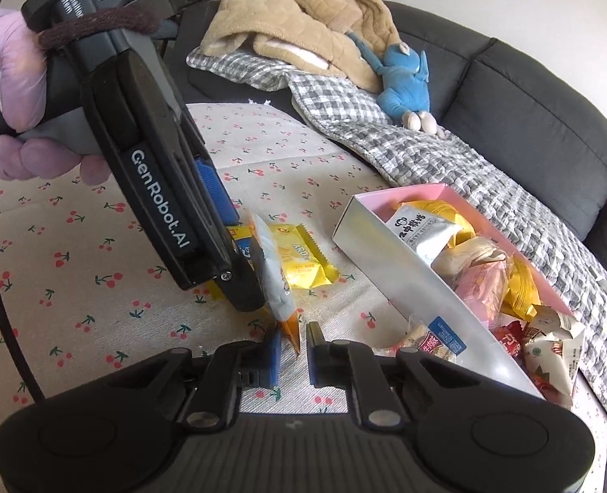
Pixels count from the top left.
(1) What's the camera depth reading for the spot at <413, 96> in cm?
Solution: Approx. 66.9 cm
(2) The spot at <493, 345> and the spot at <207, 395>: which of them is farther from the lens?
Solution: The spot at <493, 345>
(3) How far from the camera would you say the spot at <290, 170> is in cm?
Solution: Approx. 35.0 cm
(4) Report the depth value at the spot at <258, 163>. In cm, please.
Solution: Approx. 34.0 cm
